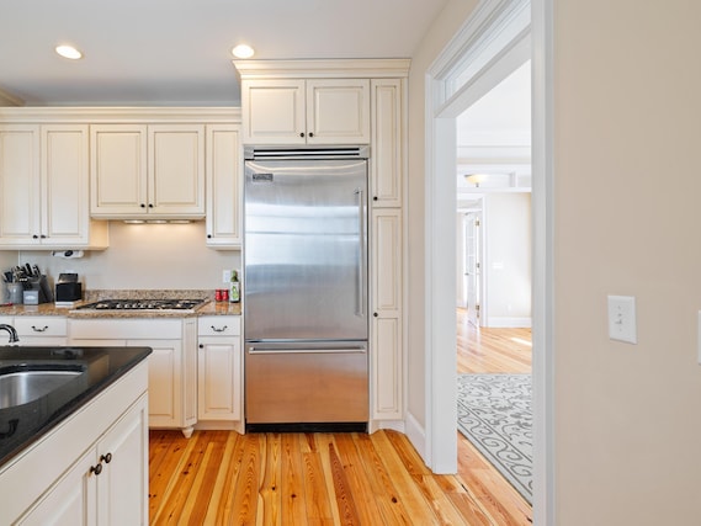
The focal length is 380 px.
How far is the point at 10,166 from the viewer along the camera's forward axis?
2939 millimetres

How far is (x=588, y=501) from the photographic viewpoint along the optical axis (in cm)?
113

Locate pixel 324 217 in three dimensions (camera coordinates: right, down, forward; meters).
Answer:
(-0.19, -0.33, 2.77)

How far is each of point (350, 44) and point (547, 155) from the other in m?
1.84

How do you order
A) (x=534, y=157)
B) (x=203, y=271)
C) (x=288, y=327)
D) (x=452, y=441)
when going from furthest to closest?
1. (x=203, y=271)
2. (x=288, y=327)
3. (x=452, y=441)
4. (x=534, y=157)

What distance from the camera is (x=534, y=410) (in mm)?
1321

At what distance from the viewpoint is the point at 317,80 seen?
280 cm

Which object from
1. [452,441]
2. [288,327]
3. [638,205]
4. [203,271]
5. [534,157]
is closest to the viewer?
[638,205]

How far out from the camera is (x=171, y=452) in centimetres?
251

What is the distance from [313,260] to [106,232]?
1959 millimetres

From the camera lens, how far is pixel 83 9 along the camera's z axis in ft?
6.87

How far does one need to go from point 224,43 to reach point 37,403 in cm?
235

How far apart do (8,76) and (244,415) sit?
10.4ft

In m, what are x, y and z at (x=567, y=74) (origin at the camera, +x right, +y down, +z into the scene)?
(0.65, -0.57, 1.19)

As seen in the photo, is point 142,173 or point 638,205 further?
point 142,173

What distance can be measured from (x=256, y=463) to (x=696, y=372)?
2.29 m

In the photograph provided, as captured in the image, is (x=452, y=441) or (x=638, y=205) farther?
(x=452, y=441)

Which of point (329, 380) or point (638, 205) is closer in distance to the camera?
point (638, 205)

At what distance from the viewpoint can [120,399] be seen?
1.32 meters

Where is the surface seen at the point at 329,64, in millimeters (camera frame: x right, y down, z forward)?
(-156, -1431, 2768)

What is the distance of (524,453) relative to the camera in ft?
8.53

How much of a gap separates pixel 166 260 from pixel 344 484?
7.76 ft

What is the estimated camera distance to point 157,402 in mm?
2667
